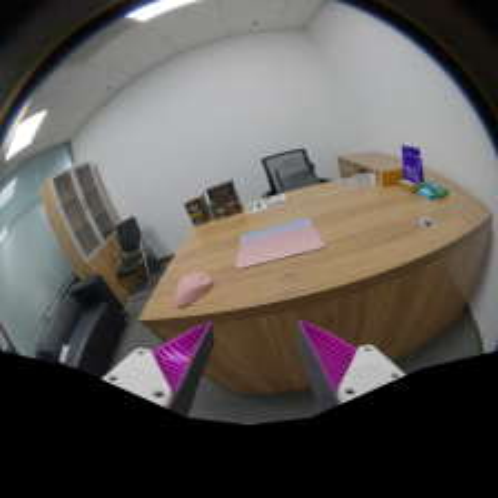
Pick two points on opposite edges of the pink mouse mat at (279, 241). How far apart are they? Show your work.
Real size ≈ 25.7 cm
Edge pixels: (239, 251), (317, 232)
Apparent size = sqrt((317 - 239)^2 + (251 - 232)^2) = 80 px
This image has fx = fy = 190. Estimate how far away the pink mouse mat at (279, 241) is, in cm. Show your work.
Depth = focal length * real size / apparent size = 190 * 25.7 / 80 = 61.0 cm
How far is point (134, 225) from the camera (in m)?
2.030
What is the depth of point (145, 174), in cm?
202.6
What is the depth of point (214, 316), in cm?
44.5
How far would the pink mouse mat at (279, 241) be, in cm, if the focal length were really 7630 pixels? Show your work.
Depth = focal length * real size / apparent size = 7630 * 25.7 / 80 = 2451.1 cm
